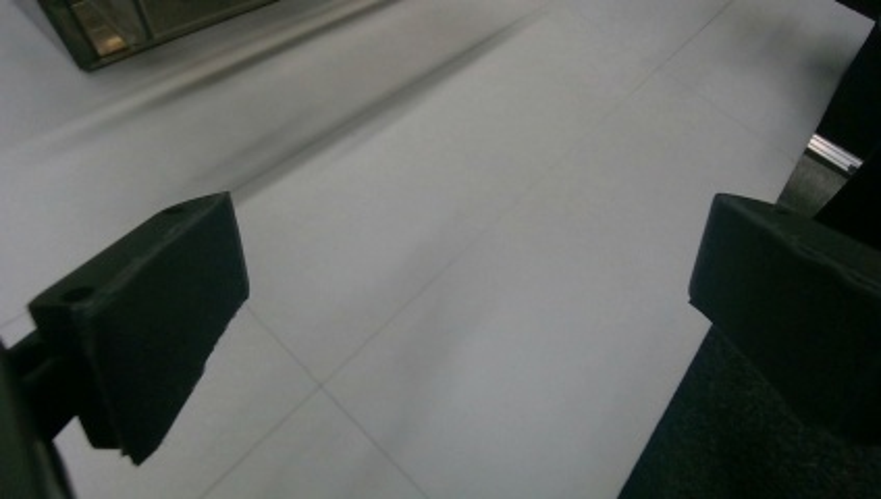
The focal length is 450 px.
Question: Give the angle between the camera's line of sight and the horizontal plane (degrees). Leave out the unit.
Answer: 58

